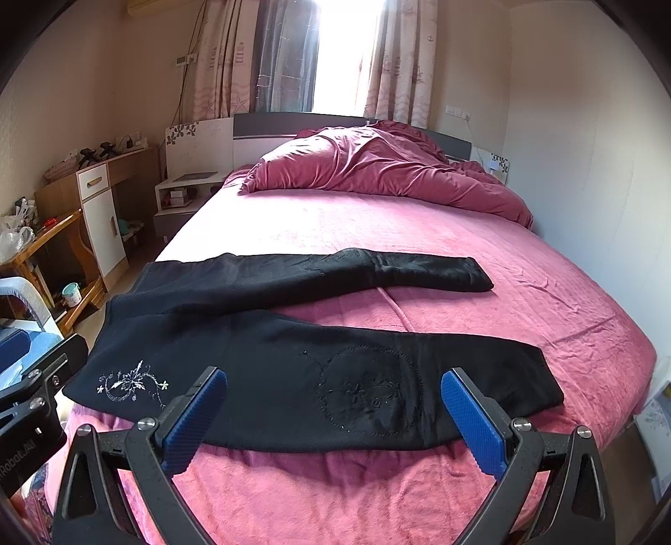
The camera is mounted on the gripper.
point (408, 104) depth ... 141 centimetres
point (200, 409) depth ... 8 centimetres
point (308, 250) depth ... 58 centimetres
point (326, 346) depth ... 33 centimetres
